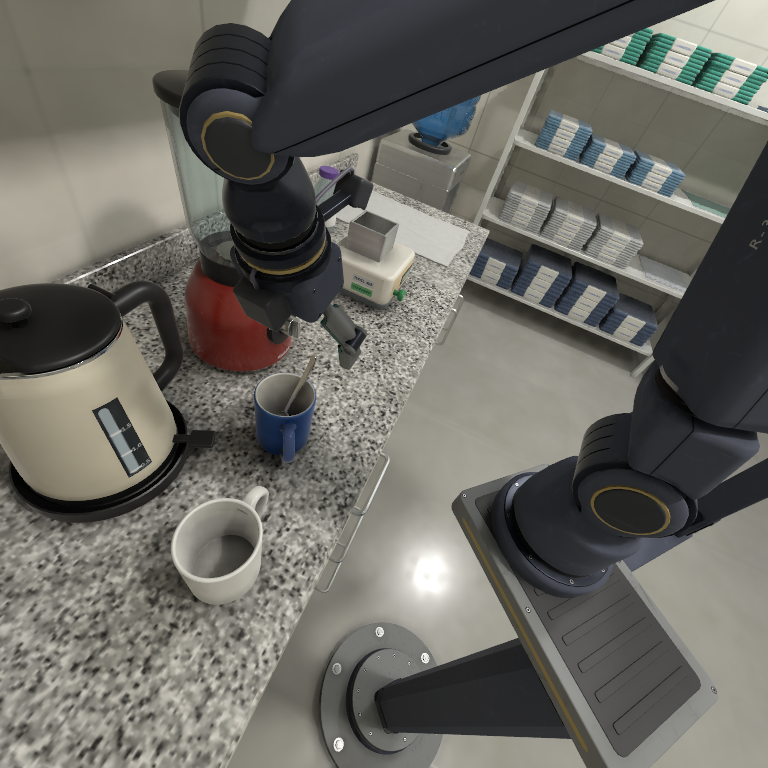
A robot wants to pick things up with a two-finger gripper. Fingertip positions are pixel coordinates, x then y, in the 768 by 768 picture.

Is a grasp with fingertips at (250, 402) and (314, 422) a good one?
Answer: Yes

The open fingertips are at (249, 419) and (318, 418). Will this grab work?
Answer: Yes

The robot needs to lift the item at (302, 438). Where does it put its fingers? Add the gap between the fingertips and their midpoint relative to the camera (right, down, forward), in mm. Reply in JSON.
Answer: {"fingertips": [[249, 418], [318, 418]], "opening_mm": 90, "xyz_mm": [-133, 46, 494]}

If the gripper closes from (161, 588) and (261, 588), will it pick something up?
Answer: No

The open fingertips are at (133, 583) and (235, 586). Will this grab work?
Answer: No

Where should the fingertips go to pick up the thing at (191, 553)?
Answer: [[181, 586], [265, 551]]

